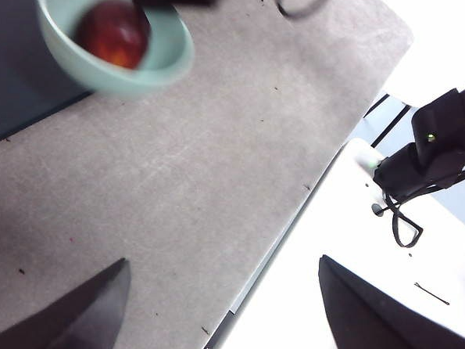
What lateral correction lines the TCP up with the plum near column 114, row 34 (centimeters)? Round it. Left: 9 cm.
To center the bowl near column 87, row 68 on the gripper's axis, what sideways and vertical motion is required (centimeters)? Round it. Left: 11 cm; up: 6 cm.
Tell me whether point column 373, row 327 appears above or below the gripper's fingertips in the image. Below.
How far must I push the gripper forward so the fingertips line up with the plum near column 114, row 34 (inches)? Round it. 8 in.
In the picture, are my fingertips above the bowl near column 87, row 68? No.
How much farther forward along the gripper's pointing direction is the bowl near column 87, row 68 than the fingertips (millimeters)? 179 mm.
